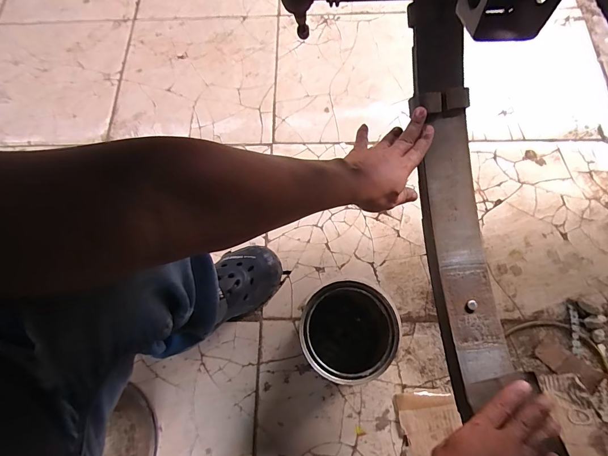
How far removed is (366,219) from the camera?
2.469 ft

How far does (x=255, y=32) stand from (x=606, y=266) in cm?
101.0

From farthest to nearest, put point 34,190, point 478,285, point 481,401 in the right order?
point 478,285 > point 481,401 > point 34,190

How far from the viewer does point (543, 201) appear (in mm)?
746

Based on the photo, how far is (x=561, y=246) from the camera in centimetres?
70.7

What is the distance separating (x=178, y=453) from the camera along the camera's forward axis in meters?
0.596

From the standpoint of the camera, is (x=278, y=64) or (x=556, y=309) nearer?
(x=556, y=309)

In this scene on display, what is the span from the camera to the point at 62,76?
82.7 centimetres

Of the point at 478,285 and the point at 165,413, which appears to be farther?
the point at 165,413

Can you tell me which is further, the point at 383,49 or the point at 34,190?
the point at 383,49

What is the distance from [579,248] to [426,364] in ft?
1.328

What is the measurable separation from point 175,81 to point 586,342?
1.056m

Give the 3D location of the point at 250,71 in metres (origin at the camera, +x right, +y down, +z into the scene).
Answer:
(-0.140, -0.408, 0.883)

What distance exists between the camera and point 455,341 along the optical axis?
42.2 centimetres

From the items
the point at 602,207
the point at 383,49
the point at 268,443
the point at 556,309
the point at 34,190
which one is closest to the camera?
the point at 34,190

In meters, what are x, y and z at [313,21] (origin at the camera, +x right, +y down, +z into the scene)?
(0.028, -0.576, 0.947)

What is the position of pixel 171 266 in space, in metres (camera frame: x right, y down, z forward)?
(-0.114, 0.033, 0.290)

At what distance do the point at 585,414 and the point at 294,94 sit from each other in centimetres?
88.9

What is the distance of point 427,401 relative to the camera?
2.021ft

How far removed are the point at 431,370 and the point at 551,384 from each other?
0.213 m

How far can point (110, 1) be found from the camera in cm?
93.2

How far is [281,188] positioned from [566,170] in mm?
787

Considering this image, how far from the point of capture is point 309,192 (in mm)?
305
